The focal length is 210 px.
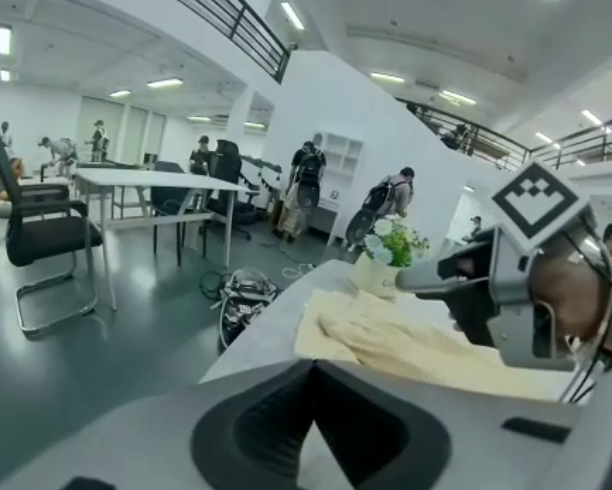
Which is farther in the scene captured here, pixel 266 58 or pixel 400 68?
pixel 400 68

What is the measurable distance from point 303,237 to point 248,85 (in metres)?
2.931

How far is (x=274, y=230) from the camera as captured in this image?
11.670 ft

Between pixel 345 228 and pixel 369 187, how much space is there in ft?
2.875

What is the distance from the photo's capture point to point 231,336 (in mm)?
1111

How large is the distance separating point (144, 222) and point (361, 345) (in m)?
1.664

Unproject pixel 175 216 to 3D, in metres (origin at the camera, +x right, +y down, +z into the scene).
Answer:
(-1.050, -0.235, 1.576)

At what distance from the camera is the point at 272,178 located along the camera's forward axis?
12.727ft

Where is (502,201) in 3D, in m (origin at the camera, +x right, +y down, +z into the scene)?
(0.164, -0.039, 0.139)

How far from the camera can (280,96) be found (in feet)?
13.051

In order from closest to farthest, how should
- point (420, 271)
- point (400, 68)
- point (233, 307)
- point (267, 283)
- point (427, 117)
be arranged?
point (420, 271) → point (233, 307) → point (267, 283) → point (427, 117) → point (400, 68)

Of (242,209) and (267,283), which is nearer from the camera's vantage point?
(267,283)

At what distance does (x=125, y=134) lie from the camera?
14.503 ft

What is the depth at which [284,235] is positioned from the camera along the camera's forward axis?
3.460 metres

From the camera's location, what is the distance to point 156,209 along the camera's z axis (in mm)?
1666

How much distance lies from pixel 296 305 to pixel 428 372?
0.234 meters

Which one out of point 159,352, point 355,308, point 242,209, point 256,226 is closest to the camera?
point 355,308

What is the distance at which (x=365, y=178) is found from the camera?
3.717 meters

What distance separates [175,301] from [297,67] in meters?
4.836

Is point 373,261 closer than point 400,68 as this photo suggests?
Yes

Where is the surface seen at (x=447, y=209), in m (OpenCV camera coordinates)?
(2.502, -0.648, 3.360)

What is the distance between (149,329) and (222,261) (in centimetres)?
105.2

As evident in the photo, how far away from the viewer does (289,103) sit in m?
3.937
